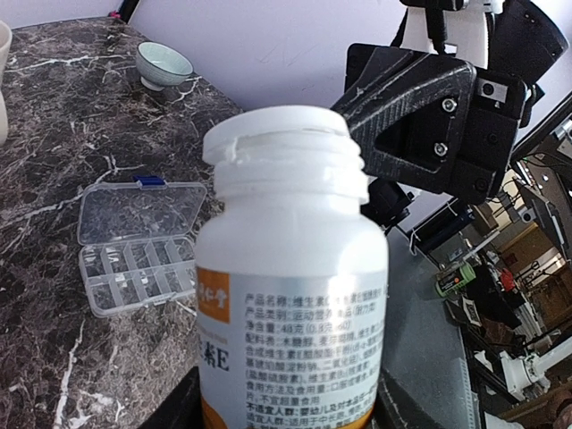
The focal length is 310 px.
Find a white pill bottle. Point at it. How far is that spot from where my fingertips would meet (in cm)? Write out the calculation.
Where the fingertips would meet: at (285, 378), depth ≈ 9.2 cm
White pill bottle: at (292, 263), depth ≈ 5.6 cm
Ahead = object depth - fingertip depth = 5.6 - 9.2 = -3.6 cm
Right of the fingertips ≈ 0.0 cm
Down from the fingertips ≈ -4.5 cm
Distance = √(ahead² + right² + down²) = √((-3.6)² + 0.0² + (-4.5)²) = 5.8 cm
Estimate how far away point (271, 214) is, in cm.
6.2
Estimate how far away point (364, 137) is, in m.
0.10
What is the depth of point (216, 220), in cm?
6.8
